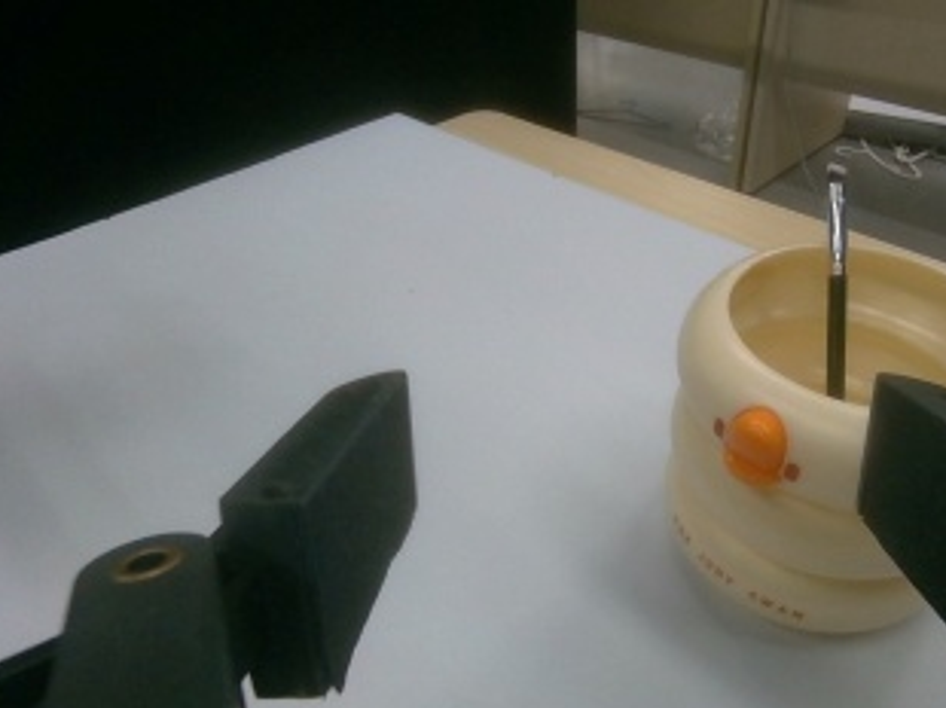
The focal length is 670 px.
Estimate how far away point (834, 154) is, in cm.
212.2
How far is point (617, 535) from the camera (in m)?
0.26
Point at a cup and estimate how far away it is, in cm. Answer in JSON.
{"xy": [776, 541], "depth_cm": 19.5}
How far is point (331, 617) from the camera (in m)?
0.07
